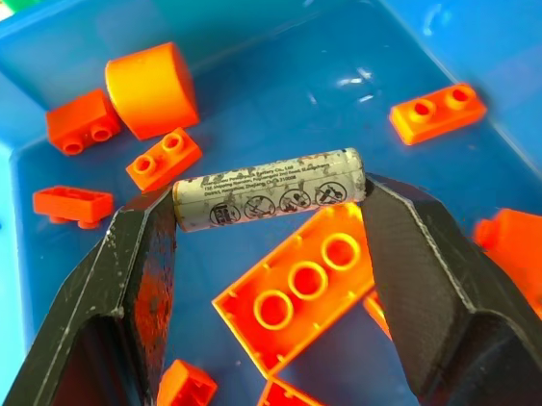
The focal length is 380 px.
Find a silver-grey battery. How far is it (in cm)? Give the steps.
Pixel: (269, 190)
Edge pixels: (175, 207), (364, 172)
Apparent size = sqrt((364 - 175)^2 + (207 - 172)^2) = 192 px
True size: about 4.7 cm
Depth = focal length * true size / apparent size = 380 * 4.7 / 192 = 9.3 cm
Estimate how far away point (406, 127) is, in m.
0.147
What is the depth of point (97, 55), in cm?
16.9
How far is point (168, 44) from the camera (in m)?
0.162
